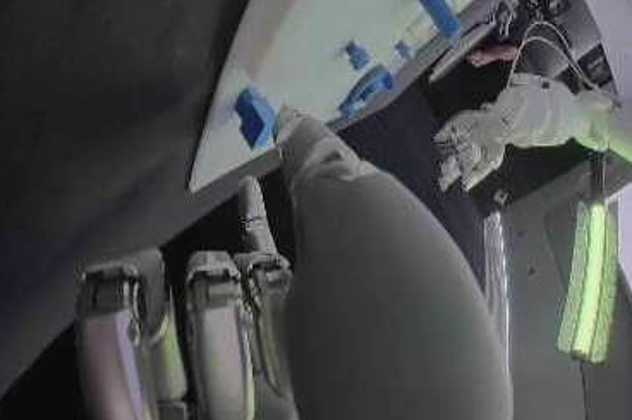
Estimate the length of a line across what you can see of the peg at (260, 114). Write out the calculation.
Physical span ≈ 2.3 cm
Endpoints: (238, 125), (274, 108)
Span in pixels = √((274 − 238)² + (125 − 108)²) = 40 px
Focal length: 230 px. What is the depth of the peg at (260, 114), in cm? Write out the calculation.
Distance = focal length × physical span ÷ span in pixels = 230 × 2.3 ÷ 40 = 13.2 cm
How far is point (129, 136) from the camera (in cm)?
8.8
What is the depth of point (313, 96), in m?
0.21
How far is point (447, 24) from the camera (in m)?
0.12
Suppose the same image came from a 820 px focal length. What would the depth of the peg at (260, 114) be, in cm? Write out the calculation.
Distance = focal length × physical span ÷ span in pixels = 820 × 2.3 ÷ 40 = 47.1 cm
